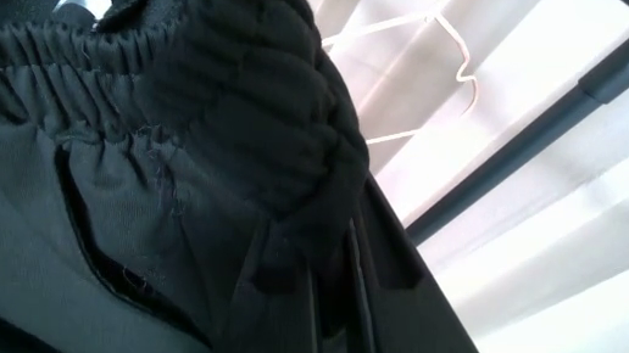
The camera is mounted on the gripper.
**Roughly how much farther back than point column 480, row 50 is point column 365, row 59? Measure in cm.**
10.2

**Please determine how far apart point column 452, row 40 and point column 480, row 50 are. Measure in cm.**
5.1

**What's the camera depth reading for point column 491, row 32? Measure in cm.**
65.5

